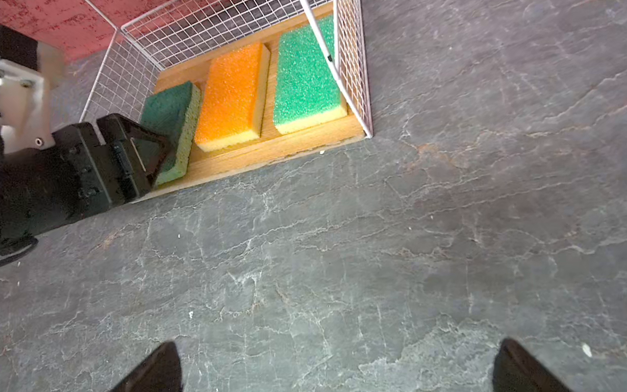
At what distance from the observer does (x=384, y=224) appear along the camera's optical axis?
273mm

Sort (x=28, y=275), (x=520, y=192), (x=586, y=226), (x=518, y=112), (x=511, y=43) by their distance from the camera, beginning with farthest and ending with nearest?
1. (x=28, y=275)
2. (x=511, y=43)
3. (x=518, y=112)
4. (x=520, y=192)
5. (x=586, y=226)

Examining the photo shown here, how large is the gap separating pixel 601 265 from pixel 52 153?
0.381m

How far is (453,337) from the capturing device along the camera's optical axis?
224mm

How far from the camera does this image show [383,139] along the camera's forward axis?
0.302 m

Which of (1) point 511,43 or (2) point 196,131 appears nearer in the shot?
(1) point 511,43

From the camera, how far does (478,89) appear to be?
0.915 feet

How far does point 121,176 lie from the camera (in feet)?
0.940

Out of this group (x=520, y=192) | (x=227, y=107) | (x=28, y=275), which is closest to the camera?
(x=520, y=192)

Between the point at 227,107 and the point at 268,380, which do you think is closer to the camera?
the point at 268,380

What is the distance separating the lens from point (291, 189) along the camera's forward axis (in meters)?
0.326

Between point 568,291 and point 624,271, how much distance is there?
0.032m

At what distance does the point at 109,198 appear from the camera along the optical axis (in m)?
0.273

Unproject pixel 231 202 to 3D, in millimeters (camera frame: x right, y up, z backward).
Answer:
(-81, -5, -351)

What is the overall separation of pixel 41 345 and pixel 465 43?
0.515 m

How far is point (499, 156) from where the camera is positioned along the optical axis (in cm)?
25.2

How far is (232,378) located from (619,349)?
0.831 feet

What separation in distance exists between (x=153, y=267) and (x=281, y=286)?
6.01 inches

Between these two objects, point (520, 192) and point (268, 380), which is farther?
point (268, 380)

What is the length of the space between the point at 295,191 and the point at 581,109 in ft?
0.775

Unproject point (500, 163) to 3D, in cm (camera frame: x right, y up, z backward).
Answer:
(14.1, 2.4, -25.0)

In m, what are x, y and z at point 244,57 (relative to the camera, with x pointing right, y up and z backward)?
(-0.077, 0.147, -0.382)

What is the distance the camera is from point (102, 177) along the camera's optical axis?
271 millimetres
